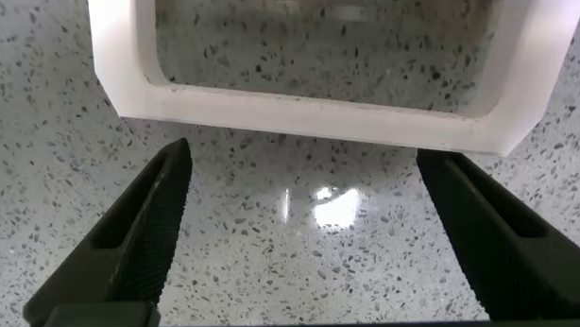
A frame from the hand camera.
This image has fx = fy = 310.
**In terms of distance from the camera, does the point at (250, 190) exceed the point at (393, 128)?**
Yes.

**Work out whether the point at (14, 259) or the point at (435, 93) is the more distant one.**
The point at (14, 259).

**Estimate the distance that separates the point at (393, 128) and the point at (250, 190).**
About 2.9 in.

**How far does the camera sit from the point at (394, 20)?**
About 5.0 in.

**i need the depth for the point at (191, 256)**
About 6.3 in.

